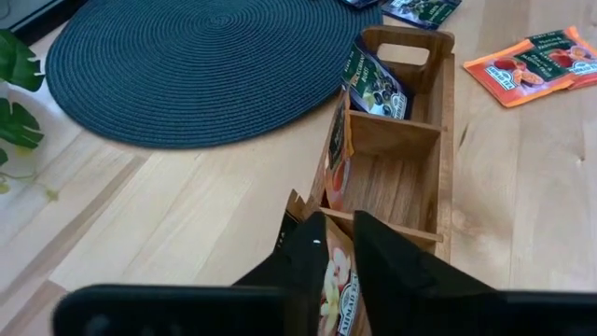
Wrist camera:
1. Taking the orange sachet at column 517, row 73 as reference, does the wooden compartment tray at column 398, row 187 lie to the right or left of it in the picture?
left
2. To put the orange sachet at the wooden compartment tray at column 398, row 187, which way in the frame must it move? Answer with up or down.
down
